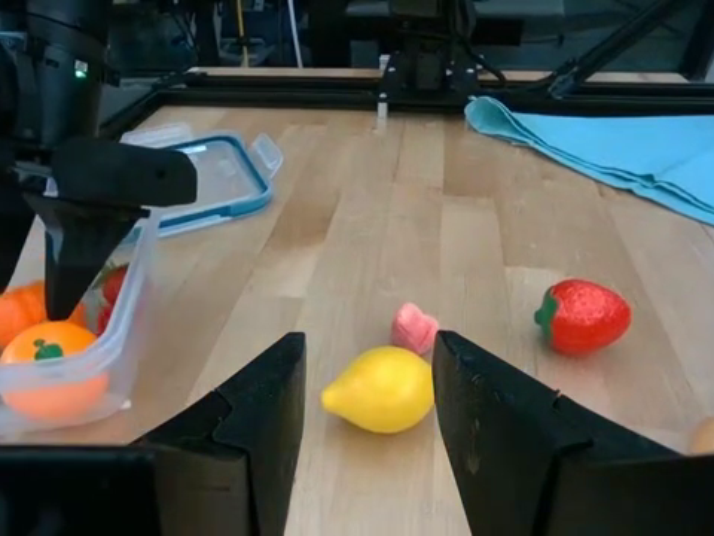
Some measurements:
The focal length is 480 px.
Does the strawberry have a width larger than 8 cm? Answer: no
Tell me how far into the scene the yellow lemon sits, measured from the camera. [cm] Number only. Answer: 23.4
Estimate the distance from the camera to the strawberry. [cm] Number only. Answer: 26.8
